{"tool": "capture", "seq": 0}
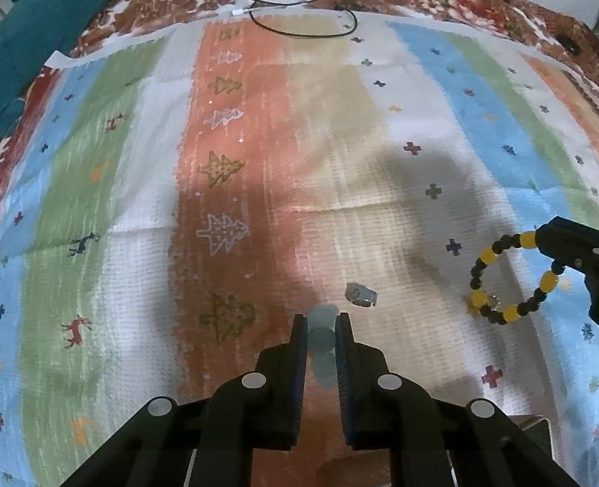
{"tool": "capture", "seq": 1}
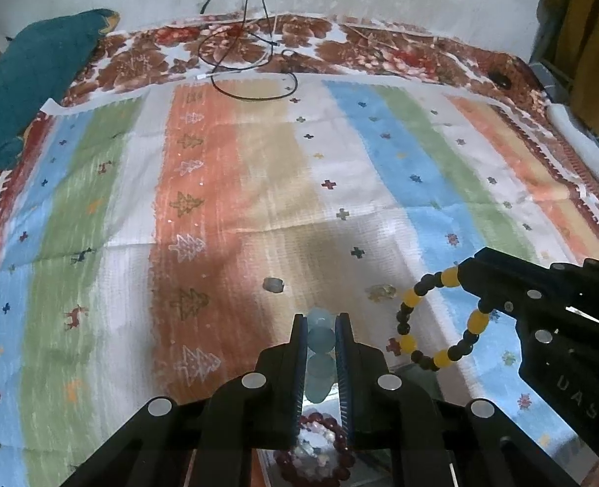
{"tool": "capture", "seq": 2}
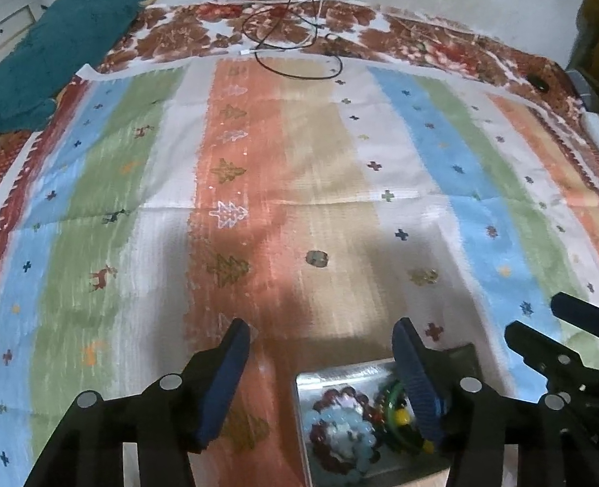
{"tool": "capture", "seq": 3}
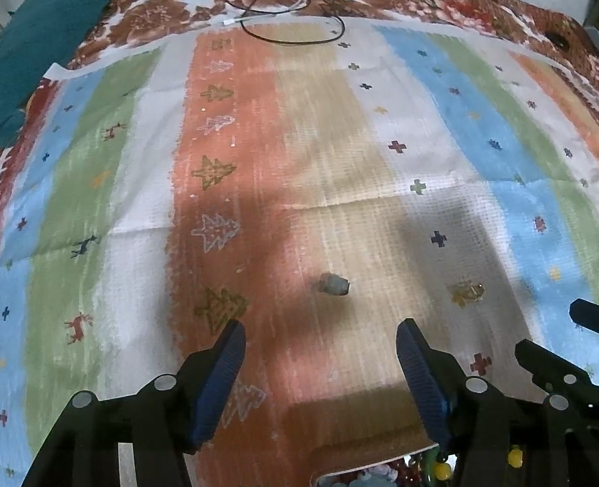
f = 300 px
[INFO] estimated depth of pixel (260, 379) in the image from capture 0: 3.0 in
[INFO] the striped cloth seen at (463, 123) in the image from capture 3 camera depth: 12.8 in
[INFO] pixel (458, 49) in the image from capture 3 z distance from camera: 17.4 in
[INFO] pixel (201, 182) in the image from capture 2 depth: 13.5 in
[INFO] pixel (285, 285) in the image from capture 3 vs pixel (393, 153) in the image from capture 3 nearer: pixel (285, 285) in the image from capture 3
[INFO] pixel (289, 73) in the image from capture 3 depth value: 14.1 in
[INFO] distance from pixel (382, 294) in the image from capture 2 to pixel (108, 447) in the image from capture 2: 10.6 in
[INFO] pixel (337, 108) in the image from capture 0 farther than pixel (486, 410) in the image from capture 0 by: 9.9 in
